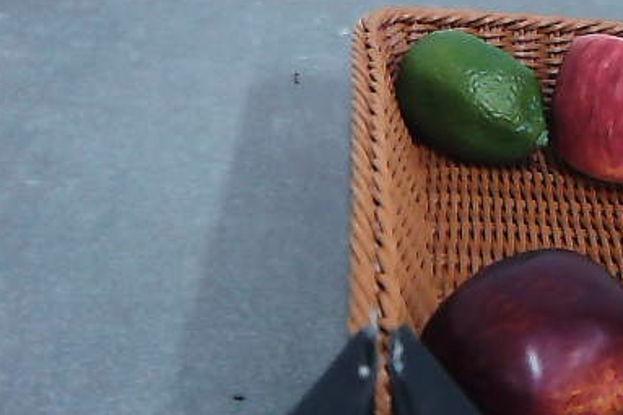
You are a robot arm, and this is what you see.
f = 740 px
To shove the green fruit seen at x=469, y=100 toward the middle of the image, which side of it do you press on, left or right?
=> right
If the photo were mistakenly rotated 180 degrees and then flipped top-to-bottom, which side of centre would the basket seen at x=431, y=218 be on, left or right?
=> left
